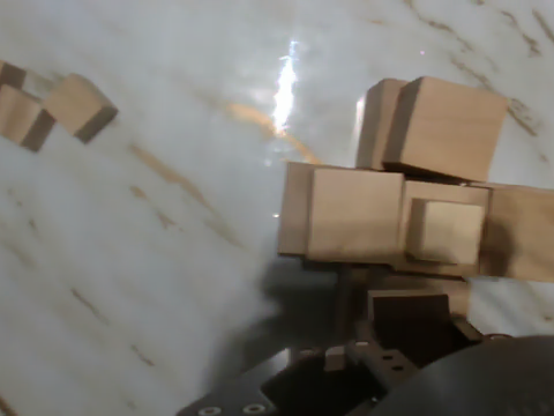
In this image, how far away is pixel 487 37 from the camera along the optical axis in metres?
0.379

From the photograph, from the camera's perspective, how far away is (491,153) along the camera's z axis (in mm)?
276

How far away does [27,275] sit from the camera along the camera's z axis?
0.391 meters

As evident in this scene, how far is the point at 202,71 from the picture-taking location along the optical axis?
38.1 cm

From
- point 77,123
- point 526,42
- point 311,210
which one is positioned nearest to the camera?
point 311,210

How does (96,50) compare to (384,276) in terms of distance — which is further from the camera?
(96,50)

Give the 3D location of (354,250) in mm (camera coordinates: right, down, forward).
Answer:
(42, 23, 279)

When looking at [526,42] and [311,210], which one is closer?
[311,210]

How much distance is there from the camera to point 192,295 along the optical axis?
1.287 ft

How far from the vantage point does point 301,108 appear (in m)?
0.383

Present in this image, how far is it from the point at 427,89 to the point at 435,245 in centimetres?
8.4

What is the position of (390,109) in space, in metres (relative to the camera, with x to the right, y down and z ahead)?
(0.071, -0.062, 0.321)

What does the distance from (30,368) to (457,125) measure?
0.340m

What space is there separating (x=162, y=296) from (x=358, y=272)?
15.1 cm

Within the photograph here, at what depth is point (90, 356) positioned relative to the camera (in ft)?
1.296

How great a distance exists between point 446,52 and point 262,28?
136 mm

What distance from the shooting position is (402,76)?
38.1 cm

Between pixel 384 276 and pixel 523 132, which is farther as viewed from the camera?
pixel 523 132

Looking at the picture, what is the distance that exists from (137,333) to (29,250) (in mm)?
97

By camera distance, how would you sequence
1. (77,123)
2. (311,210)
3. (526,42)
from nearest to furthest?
(311,210) < (77,123) < (526,42)

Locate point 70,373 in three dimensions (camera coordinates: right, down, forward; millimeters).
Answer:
(-149, 121, 396)

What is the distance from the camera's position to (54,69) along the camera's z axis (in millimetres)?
382

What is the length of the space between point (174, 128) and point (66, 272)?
0.129m
